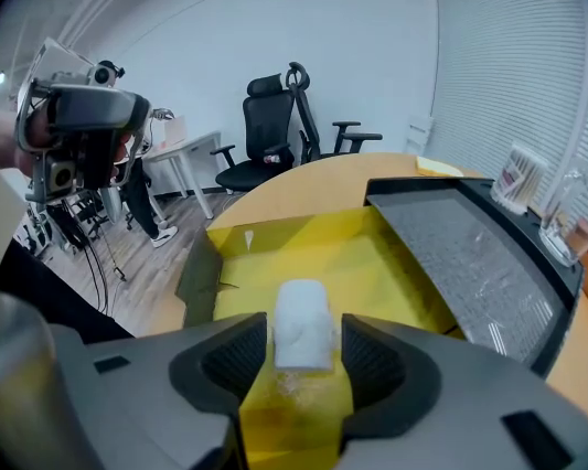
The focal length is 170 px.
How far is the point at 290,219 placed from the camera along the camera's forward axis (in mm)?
178

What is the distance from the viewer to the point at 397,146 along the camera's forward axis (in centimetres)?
132.9

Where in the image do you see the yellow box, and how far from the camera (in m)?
[393,277], 0.152 m

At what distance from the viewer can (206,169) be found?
1809mm

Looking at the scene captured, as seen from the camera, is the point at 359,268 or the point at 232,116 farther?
the point at 232,116

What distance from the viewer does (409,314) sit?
12.1cm

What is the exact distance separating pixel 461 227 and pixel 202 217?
1919 mm

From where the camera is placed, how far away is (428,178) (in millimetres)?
159

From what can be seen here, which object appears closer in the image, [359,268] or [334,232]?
[359,268]

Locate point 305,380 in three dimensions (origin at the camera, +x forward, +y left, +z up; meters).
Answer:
(0.101, -0.007, -0.109)

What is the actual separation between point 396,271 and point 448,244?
0.062 meters

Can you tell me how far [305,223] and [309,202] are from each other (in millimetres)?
112

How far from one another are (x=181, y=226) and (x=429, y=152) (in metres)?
2.424

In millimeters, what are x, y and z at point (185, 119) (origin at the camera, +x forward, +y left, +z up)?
(1441, 1196, 1247)

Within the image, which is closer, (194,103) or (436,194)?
(436,194)

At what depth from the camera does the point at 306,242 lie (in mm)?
196

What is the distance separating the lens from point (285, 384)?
0.331 feet

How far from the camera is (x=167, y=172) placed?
190.9 centimetres
